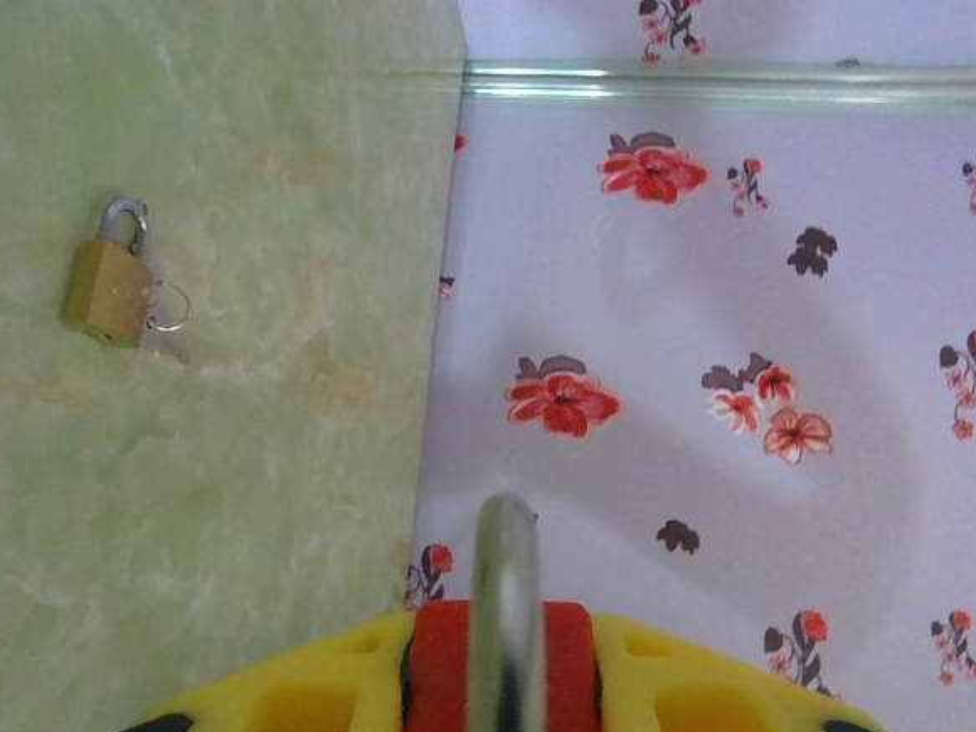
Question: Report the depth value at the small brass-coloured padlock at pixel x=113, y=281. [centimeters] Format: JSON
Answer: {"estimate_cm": 18.8}

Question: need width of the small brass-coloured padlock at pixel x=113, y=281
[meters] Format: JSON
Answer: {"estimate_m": 0.023}

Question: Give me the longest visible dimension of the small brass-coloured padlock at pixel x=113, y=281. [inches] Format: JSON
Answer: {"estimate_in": 1.7}

